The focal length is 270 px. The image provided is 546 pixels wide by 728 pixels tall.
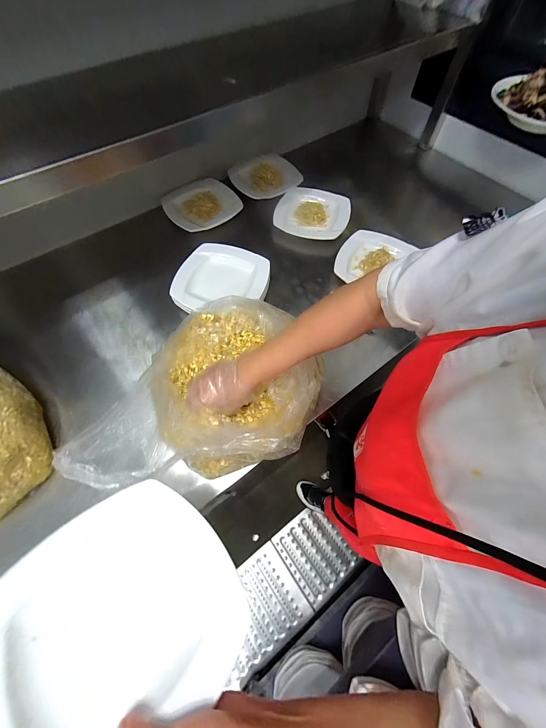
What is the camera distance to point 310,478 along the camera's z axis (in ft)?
3.735

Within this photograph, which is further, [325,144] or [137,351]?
[325,144]

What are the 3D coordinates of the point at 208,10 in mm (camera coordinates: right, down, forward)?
(-133, -729, 559)

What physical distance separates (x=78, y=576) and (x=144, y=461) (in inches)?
5.11

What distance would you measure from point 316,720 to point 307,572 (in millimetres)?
945

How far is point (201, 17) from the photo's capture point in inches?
22.78

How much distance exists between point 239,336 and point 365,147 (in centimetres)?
79.0

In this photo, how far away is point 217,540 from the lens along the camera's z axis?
1.059m

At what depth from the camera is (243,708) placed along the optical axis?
210 mm

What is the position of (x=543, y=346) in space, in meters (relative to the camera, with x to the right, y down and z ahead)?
(0.169, -0.011, 0.169)

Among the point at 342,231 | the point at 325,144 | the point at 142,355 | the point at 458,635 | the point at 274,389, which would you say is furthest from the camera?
the point at 325,144

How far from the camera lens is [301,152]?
2.763 ft

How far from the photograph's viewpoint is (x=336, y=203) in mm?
743

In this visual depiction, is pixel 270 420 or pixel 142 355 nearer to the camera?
pixel 270 420

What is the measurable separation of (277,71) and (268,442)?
783 millimetres

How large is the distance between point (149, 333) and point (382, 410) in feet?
1.703

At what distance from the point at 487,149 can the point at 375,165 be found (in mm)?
322

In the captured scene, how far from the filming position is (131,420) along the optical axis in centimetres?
39.8

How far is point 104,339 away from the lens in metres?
0.602

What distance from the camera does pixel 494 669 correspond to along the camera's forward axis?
15.0 centimetres

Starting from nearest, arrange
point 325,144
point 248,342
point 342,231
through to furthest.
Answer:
point 248,342 → point 342,231 → point 325,144

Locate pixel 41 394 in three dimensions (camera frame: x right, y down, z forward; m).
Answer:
(-0.473, 0.063, 0.554)
